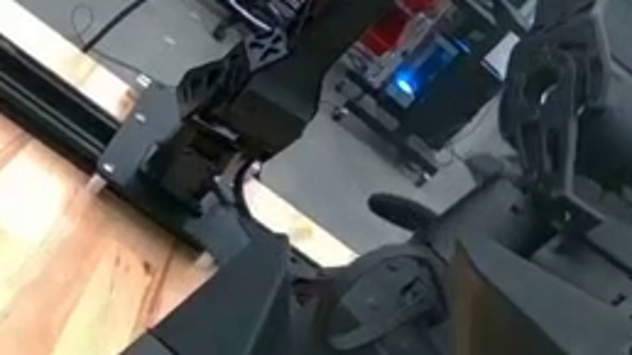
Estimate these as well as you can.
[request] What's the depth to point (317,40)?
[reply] 577 mm
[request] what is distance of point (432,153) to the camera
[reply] 4133 mm
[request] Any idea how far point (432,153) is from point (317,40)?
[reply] 3607 mm
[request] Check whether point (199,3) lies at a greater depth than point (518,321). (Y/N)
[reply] Y
